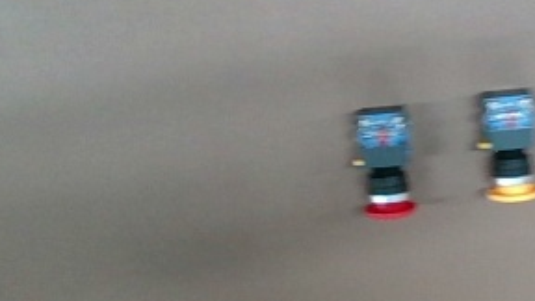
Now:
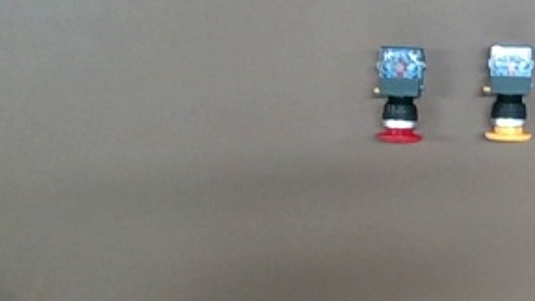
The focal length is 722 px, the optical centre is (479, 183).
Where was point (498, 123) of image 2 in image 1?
[502, 183]
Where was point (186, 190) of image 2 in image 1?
[153, 294]
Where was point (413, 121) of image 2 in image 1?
[404, 193]
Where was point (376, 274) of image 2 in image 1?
out of view
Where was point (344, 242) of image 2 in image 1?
out of view
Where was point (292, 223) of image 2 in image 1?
out of view
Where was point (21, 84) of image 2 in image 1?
out of view
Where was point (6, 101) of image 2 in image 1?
out of view
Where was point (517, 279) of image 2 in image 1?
out of view
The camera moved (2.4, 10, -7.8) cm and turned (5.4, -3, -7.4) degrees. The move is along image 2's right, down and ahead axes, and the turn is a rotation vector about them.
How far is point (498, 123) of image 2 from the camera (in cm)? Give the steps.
In image 1: (502, 183)
Lens distortion: small
With the camera's turn undone = (502, 183) rotated by (-5.4, 3, 7.4) degrees = (535, 257)
Parallax in y = 257 - 123 = 134 px
Pixels from centre = 257 - 183 = 74 px
Depth = (focal length * move down - pixels from centre * move ahead) / parallax = (722 * 10 - 74 * (-7.8)) / 134 = (7220 - (-577.2)) / 134 = 7797.2 / 134 = 58.2 cm
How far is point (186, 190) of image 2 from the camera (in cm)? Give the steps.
In image 1: (153, 294)
Lens distortion: small
With the camera's turn undone = (153, 294) rotated by (-5.4, 3, 7.4) degrees = (177, 321)
Parallax in y = 321 - 190 = 131 px
Pixels from centre = 321 - 183 = 138 px
Depth = (focal length * move down - pixels from centre * move ahead) / parallax = (722 * 10 - 138 * (-7.8)) / 131 = (7220 - (-1076.4)) / 131 = 8296.4 / 131 = 63.3 cm
